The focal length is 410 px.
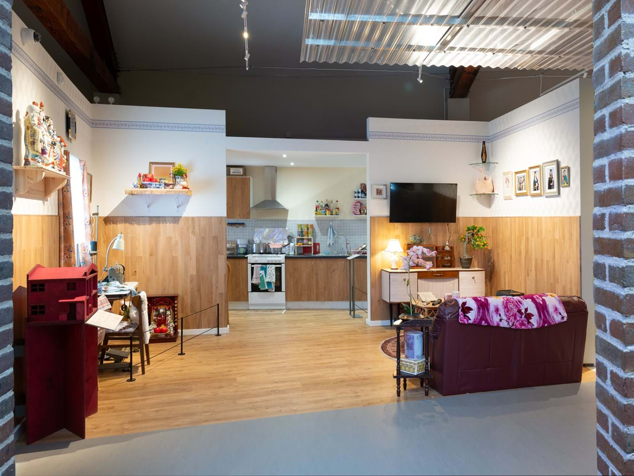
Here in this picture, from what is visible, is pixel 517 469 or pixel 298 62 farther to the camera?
pixel 298 62

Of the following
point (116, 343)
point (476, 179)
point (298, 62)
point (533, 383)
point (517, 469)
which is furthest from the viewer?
point (298, 62)

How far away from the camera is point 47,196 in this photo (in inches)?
140

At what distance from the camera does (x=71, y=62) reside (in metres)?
5.91

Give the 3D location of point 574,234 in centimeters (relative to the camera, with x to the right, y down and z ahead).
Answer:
(280, -3, 444)

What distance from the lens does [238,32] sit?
658cm

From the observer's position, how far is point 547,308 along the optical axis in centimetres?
348

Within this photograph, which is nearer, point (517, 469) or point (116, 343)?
point (517, 469)

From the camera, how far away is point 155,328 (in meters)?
5.39

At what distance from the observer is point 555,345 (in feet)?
11.6

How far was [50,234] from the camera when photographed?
3742mm

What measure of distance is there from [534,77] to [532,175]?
12.1ft

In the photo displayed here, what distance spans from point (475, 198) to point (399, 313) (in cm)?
216

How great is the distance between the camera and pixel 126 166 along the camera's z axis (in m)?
5.55

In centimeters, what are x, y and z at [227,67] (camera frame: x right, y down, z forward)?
(-167, -316, 762)

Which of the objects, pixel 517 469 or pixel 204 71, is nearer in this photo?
pixel 517 469

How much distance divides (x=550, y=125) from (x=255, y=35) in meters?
4.63

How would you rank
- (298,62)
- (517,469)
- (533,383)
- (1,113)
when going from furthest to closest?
(298,62), (533,383), (517,469), (1,113)

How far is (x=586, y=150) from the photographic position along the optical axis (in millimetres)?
4414

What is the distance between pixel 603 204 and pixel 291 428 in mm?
2165

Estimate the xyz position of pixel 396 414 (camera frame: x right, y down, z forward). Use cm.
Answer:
(56, 124, 287)

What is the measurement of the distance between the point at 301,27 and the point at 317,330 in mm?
4666

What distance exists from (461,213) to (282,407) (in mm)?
4415
